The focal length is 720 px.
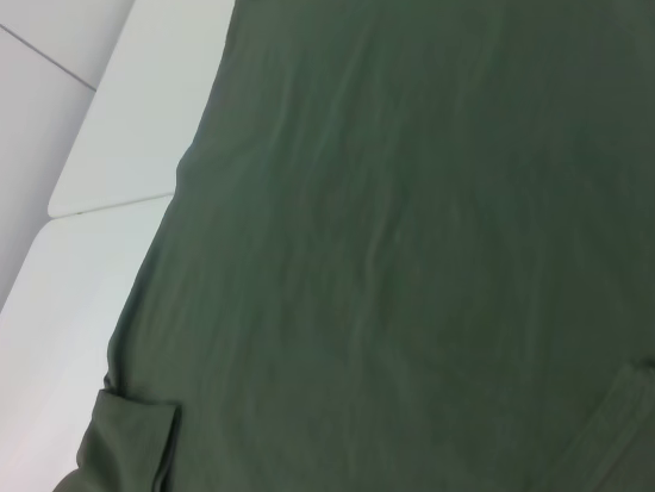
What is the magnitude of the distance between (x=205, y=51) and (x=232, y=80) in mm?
84

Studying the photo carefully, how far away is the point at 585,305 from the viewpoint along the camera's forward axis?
0.329 m

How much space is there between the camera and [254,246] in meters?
0.520

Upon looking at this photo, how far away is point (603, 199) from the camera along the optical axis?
13.68 inches

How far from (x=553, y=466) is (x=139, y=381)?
331 millimetres

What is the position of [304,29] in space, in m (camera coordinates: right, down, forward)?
(-0.019, -0.180, 0.604)

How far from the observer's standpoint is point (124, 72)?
32.76 inches

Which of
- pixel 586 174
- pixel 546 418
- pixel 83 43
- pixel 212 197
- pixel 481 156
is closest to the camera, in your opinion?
pixel 546 418

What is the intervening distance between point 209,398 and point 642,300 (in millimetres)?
282

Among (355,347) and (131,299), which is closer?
(355,347)

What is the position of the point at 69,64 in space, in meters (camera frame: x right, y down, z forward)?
(-0.301, -0.212, 0.861)

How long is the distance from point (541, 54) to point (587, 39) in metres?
0.027

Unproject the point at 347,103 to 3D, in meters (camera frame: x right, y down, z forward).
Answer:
(0.014, -0.103, 0.520)

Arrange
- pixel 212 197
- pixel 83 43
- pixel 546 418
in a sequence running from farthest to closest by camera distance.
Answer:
pixel 83 43
pixel 212 197
pixel 546 418

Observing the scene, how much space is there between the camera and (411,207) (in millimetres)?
431

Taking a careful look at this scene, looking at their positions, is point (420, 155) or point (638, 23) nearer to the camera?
point (638, 23)

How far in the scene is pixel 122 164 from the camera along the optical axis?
0.730 meters

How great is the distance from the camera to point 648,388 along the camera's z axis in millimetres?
294

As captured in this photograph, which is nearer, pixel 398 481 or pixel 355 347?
pixel 398 481

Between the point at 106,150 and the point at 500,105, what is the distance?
1.590ft

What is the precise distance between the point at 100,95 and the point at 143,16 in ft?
0.355

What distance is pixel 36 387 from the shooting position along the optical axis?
64.7 cm

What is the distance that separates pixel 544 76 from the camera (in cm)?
40.6
